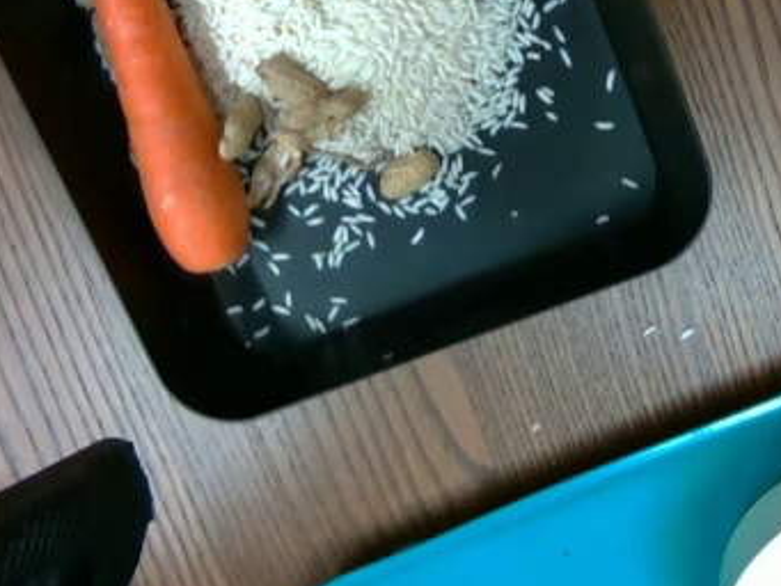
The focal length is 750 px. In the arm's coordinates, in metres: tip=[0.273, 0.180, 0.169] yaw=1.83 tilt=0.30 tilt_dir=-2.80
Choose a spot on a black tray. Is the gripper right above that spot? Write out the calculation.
Black tray: pixel (502, 264)
Spot straight below the gripper: (511, 240)
Offset right in the picture ≈ -0.003 m
Offset up in the picture ≈ -0.008 m
Picture right, in the arm's axes = (cos(yaw), sin(yaw)) = (cos(1.83), sin(1.83)) = (-0.256, 0.967)
Picture up, in the arm's axes = (-sin(yaw), cos(yaw)) = (-0.967, -0.256)
Move = offset right × picture right + offset up × picture up = -0.003 × (-0.256, 0.967) + (-0.008) × (-0.967, -0.256) = (0.009, -0.001) m
Goal = tip + move = (0.273, 0.180) + (0.009, -0.001) = (0.282, 0.179) m
Length of the move = √(0.009² + (-0.001)²) = 0.009 m
Lined up (within 0.02 m)? 0.009 < 0.02, so yes
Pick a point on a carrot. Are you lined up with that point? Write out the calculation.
Carrot: pixel (191, 181)
Spot straight below the gripper: (511, 240)
Offset right in the picture ≈ -0.104 m
Offset up in the picture ≈ 0.022 m
Picture right, in the arm's axes = (cos(yaw), sin(yaw)) = (cos(1.83), sin(1.83)) = (-0.256, 0.967)
Picture up, in the arm's axes = (-sin(yaw), cos(yaw)) = (-0.967, -0.256)
Move = offset right × picture right + offset up × picture up = -0.104 × (-0.256, 0.967) + 0.022 × (-0.967, -0.256) = (0.005, -0.106) m
Goal = tip + move = (0.273, 0.180) + (0.005, -0.106) = (0.278, 0.074) m
Length of the move = √(0.005² + (-0.106)²) = 0.106 m
Lined up (within 0.02 m)? 0.106 ≥ 0.02, so no
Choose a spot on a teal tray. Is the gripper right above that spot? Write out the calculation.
Teal tray: pixel (594, 557)
Spot straight below the gripper: (511, 240)
Offset right in the picture ≈ 0.033 m
Offset up in the picture ≈ -0.124 m
Picture right, in the arm's axes = (cos(yaw), sin(yaw)) = (cos(1.83), sin(1.83)) = (-0.256, 0.967)
Picture up, in the arm's axes = (-sin(yaw), cos(yaw)) = (-0.967, -0.256)
Move = offset right × picture right + offset up × picture up = 0.033 × (-0.256, 0.967) + (-0.124) × (-0.967, -0.256) = (0.111, 0.064) m
Goal = tip + move = (0.273, 0.180) + (0.111, 0.064) = (0.384, 0.244) m
Length of the move = √(0.111² + 0.064²) = 0.128 m
Lined up (within 0.02 m)? 0.128 ≥ 0.02, so no
